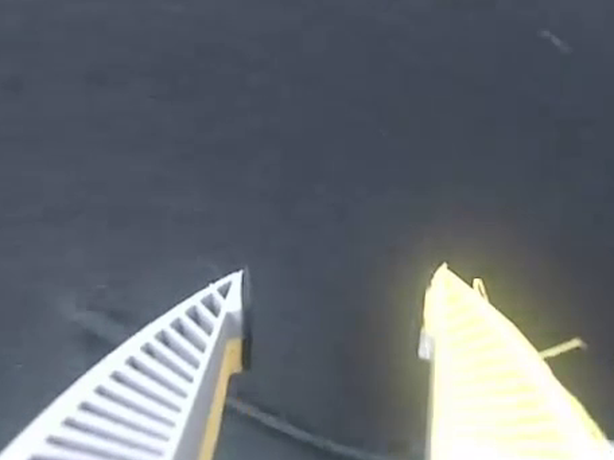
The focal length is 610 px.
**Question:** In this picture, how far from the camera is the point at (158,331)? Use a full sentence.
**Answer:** Relative to the camera, the point at (158,331) sits at a depth of 10.8 cm.

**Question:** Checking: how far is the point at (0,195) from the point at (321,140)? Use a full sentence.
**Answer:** The point at (321,140) lies at a distance from the point at (0,195) of about 11.3 cm.

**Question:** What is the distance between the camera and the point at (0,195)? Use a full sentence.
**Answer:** From where the picture was taken, the point at (0,195) is about 20.7 cm away.

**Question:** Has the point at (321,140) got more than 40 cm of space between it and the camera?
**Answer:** nope

